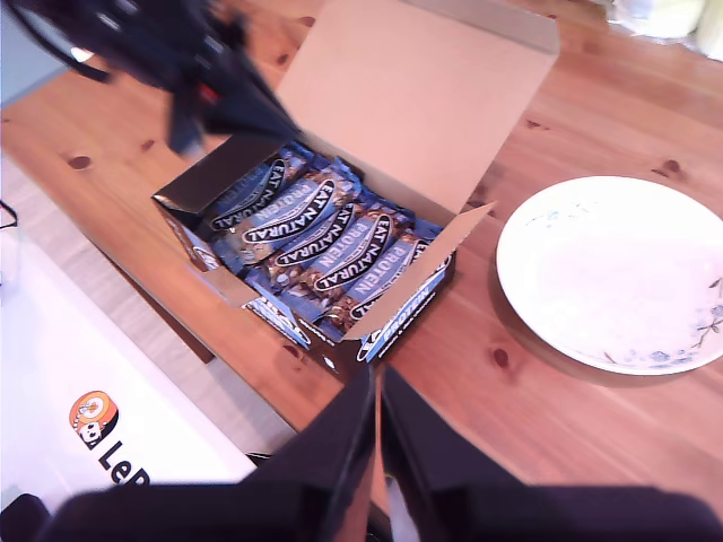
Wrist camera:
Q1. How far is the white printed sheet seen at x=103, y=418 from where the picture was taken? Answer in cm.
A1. 41.0

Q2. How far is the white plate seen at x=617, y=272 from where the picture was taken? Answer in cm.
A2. 44.1

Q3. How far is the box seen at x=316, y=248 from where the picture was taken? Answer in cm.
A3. 43.3

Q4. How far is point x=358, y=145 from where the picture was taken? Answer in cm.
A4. 44.6

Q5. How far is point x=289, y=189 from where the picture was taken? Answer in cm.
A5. 45.5

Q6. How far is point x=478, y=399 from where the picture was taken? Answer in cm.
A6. 40.2

